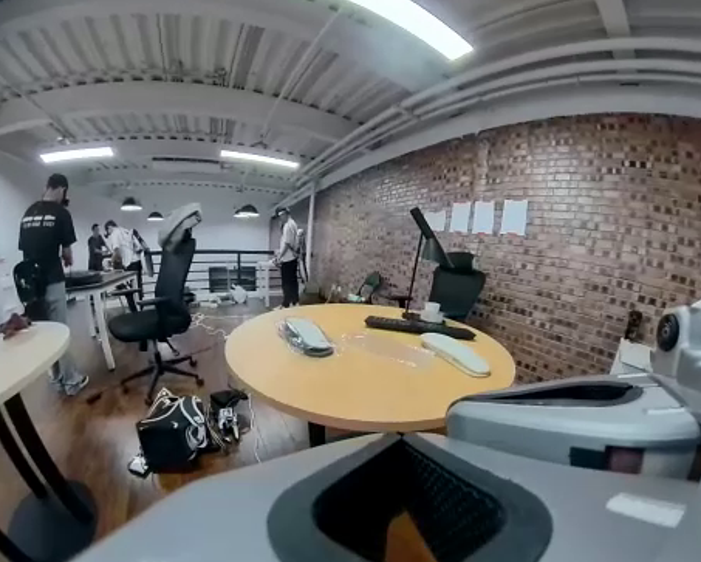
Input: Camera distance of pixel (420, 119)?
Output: Roughly 229.0 centimeters
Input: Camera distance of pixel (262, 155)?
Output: Roughly 348.2 centimeters
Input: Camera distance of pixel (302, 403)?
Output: Roughly 41.2 centimeters
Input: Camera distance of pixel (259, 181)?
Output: Roughly 555.0 centimeters
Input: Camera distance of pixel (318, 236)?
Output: Roughly 526.7 centimeters
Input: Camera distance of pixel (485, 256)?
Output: Roughly 190.0 centimeters
